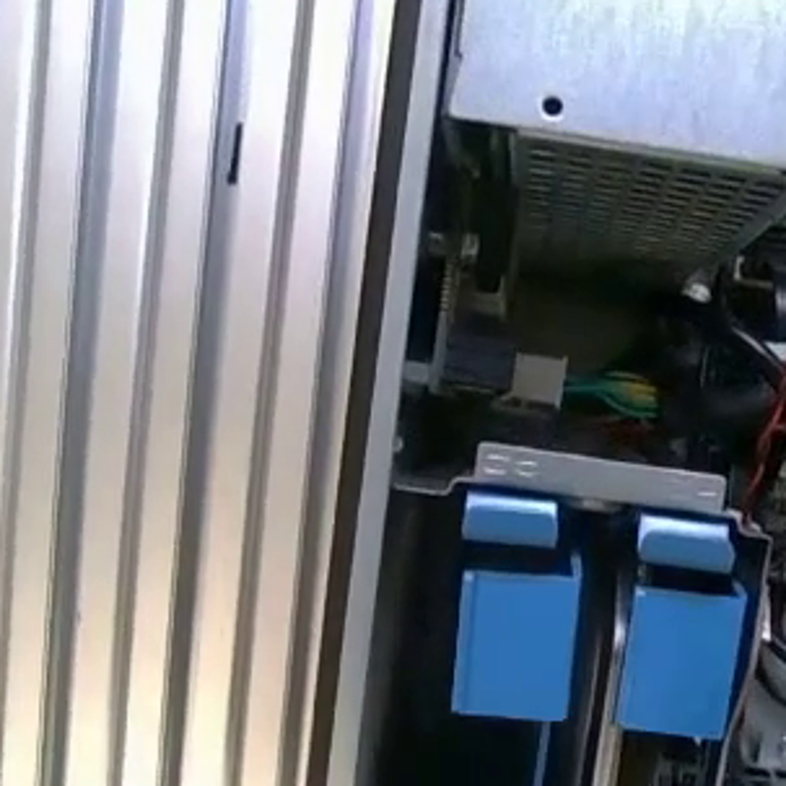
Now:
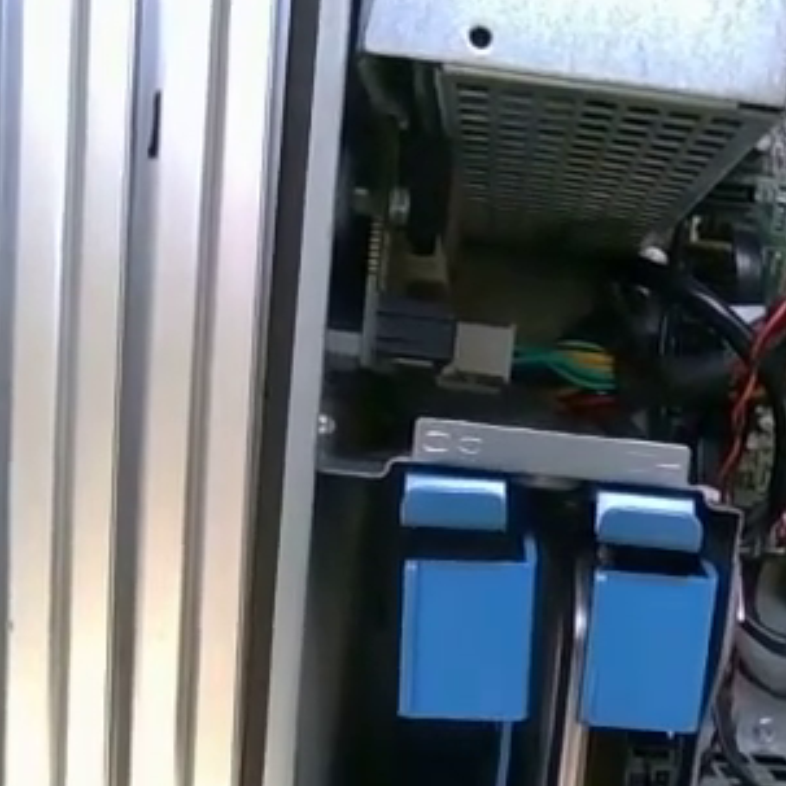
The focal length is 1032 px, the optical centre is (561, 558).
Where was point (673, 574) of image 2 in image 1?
[705, 593]
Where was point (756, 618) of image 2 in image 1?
[782, 639]
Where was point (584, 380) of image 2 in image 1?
[629, 408]
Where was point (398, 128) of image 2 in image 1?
[471, 178]
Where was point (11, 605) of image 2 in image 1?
[81, 599]
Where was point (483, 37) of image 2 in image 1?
[555, 106]
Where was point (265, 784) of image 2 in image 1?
[332, 767]
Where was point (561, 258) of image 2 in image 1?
[611, 292]
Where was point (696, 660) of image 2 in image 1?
[724, 673]
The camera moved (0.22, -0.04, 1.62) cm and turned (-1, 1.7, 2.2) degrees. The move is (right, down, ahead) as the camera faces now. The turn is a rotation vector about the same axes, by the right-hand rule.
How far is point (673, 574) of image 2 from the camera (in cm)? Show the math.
Same point in image 1: (705, 593)
Lens distortion: small
Without the rotation = (705, 593) rotated by (1, -1.7, -2.2) degrees = (675, 570)
Disparity in y = 570 − 574 = -4 px, too small to triangulate
Estimated depth ≈ 16.8 cm
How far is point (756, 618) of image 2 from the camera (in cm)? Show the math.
Same point in image 1: (782, 639)
Lens distortion: small
Without the rotation = (782, 639) rotated by (1, -1.7, -2.2) degrees = (753, 613)
Disparity in y = 613 − 618 = -5 px, too small to triangulate
Estimated depth ≈ 31.0 cm
